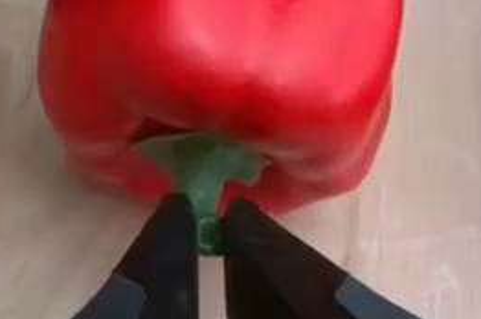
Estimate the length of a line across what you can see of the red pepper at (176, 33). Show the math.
True span ≈ 6.5 cm
Opposite edges: (50, 3), (389, 86)
Span in pixels = √((389 − 50)² + (86 − 3)²) = 349 px
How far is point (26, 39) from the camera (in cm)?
18.0
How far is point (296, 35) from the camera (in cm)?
10.3
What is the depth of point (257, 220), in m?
0.095
